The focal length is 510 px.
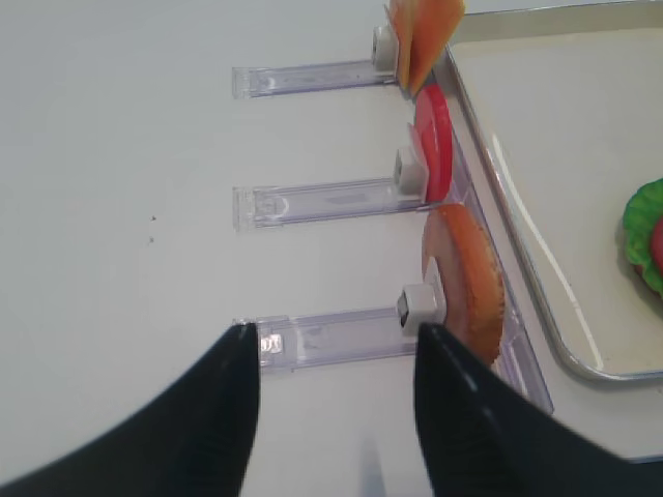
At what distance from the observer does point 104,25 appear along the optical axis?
21.69 inches

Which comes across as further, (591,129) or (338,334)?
(591,129)

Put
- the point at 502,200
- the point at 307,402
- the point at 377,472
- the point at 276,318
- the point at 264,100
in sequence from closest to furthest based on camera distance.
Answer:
the point at 377,472 → the point at 307,402 → the point at 276,318 → the point at 502,200 → the point at 264,100

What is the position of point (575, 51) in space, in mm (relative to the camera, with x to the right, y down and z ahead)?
(232, -167, 490)

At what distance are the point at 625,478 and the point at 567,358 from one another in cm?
28.1

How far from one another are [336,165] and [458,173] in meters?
0.100

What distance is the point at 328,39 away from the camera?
1.715 ft

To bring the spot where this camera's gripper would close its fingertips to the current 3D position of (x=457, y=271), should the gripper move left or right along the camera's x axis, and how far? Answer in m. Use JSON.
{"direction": "right", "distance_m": 0.061}

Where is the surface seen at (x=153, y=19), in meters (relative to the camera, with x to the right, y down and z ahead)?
(-0.194, -0.224, 0.556)

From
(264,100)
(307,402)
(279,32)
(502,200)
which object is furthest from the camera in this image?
(279,32)

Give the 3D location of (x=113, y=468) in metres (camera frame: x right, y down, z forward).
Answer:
(-0.027, 0.030, 0.063)

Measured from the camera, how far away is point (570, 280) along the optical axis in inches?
13.85

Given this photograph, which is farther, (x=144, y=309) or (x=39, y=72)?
(x=39, y=72)

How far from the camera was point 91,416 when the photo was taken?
306mm

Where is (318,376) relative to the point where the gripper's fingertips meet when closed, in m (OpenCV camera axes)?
(-0.010, 0.066, 0.195)

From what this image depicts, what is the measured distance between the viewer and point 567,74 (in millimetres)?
473

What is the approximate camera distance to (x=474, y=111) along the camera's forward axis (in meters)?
0.441

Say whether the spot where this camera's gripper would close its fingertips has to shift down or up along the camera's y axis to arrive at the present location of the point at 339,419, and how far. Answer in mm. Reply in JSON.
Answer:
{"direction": "down", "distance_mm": 87}

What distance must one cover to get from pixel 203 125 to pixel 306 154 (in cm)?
10.0

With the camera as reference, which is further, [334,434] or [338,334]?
[338,334]

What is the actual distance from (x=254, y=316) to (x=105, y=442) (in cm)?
27.4

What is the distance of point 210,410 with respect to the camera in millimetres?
81

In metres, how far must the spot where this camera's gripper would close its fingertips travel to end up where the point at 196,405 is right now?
0.046

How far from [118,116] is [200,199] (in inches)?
5.26

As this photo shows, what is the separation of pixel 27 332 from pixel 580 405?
0.352 metres

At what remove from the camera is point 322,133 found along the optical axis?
44.5 centimetres

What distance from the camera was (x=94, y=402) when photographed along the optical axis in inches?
12.23
